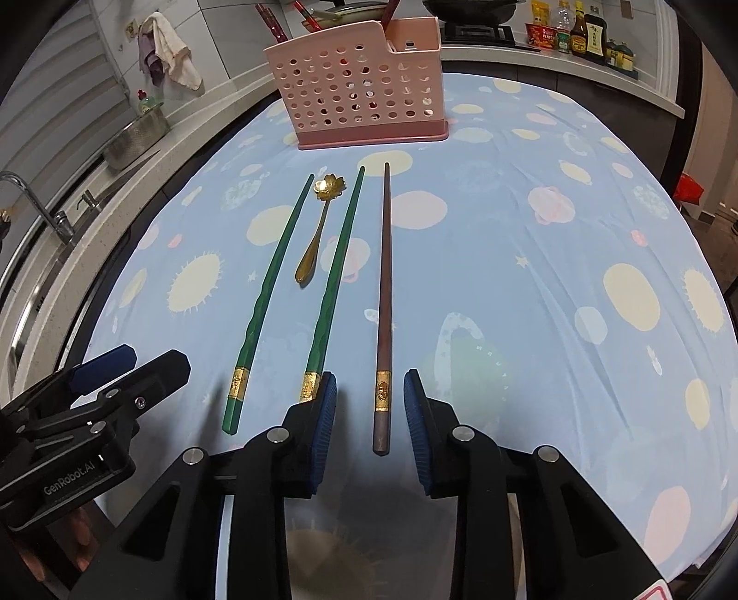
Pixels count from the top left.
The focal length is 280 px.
depth at point [226, 155]: 0.368 m.
depth at point [514, 373]: 0.127 m.
depth at point [388, 404]: 0.131 m.
depth at point [289, 429]: 0.082 m.
depth at point [150, 198]: 0.337 m.
depth at point [358, 123]: 0.266 m.
distance camera to point [390, 366]: 0.142 m.
